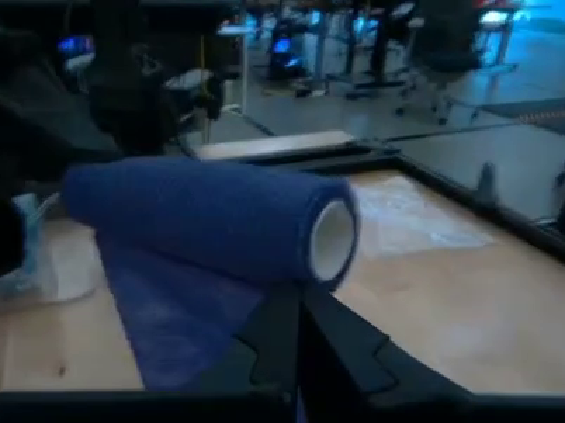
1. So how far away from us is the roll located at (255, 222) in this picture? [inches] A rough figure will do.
Roughly 4 inches from the viewpoint.
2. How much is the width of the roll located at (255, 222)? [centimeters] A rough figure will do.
Around 3 centimeters across.
